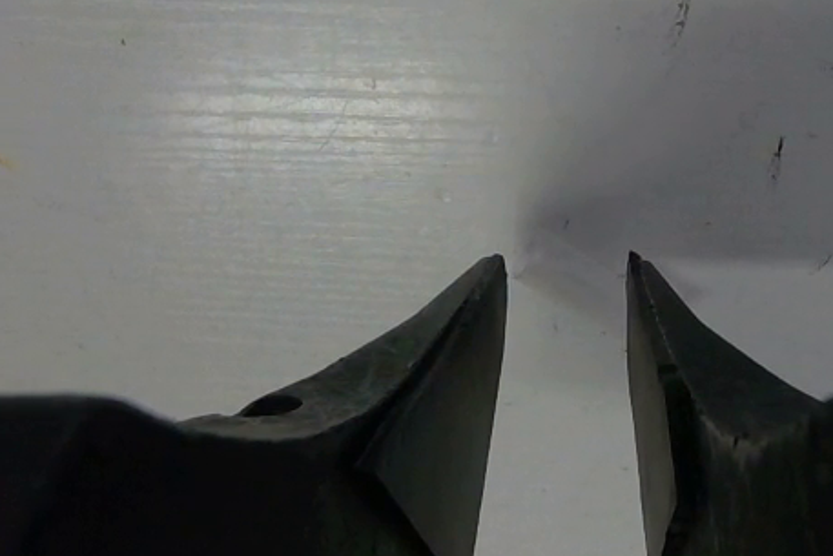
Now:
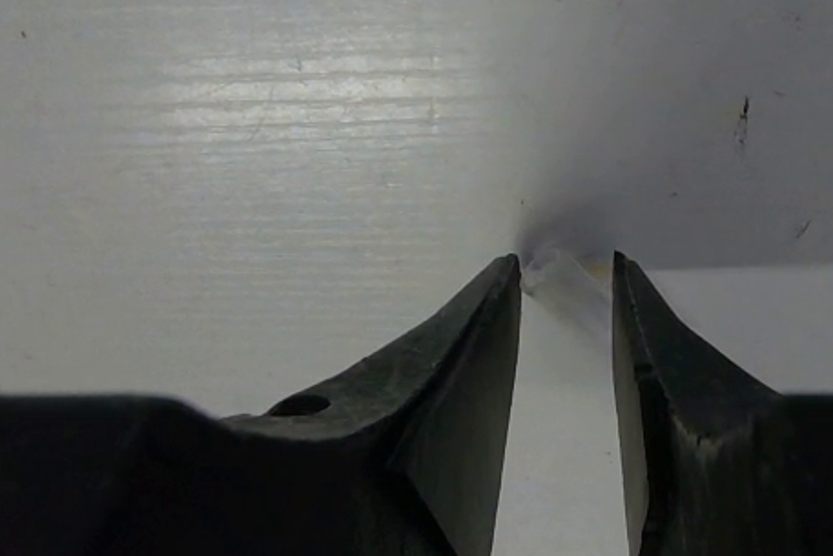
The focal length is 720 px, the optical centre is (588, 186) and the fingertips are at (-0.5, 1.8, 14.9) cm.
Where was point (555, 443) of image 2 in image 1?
[562, 446]
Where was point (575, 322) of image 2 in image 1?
[586, 324]
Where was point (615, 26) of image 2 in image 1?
[665, 64]
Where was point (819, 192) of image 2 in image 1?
out of view
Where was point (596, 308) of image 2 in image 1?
[609, 310]
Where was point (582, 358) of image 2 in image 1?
[592, 360]
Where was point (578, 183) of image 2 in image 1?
[611, 204]
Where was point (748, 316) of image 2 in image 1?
[763, 331]
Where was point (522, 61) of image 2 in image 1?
[569, 89]
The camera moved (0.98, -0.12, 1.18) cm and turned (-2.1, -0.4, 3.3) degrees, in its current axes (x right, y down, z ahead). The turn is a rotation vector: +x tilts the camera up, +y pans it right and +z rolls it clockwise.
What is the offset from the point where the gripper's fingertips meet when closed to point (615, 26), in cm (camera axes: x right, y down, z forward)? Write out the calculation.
In image 1: (665, 64)
Lens distortion: small
Corrected for the turn = (665, 64) rotated by (2.1, 0.4, -3.3) degrees = (663, 32)
Disparity in x = 663 - 615 = 48 px
Pixels from centre = 663 - 588 = 75 px
Depth = (focal length * move right - pixels from centre * move ahead) / disparity = (720 * 0.98 - 75 * 1.18) / 48 = (705.6 - 88.5) / 48 = 617.1 / 48 = 12.9 cm
Right of the camera = (x - centre x) * depth / focal length = (615 - 588) * 12.9 / 720 = 0.5 cm
Down from the camera = (y - centre y) * depth / focal length = (26 - 186) * 12.9 / 720 = -2.9 cm
From the fingertips = (right, down, depth) - fingertips = (0.5, -2.9, 12.9) - (-0.5, 1.8, 14.9) = (1.0, -4.7, -2.0) cm
Between the fingers? no
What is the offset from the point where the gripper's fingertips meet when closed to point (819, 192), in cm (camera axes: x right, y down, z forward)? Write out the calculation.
In image 1: out of view, so can't triangulate
Depth by eye ~ 14.6 cm
Right of the camera = (x - centre x) * depth / focal length = (819 - 588) * 14.6 / 720 = 4.7 cm
Down from the camera = (y - centre y) * depth / focal length = (192 - 186) * 14.6 / 720 = 0.1 cm
From the fingertips = (right, down, depth) - fingertips = (4.7, 0.1, 14.6) - (-0.5, 1.8, 14.9) = (5.2, -1.7, -0.3) cm
Between the fingers? no
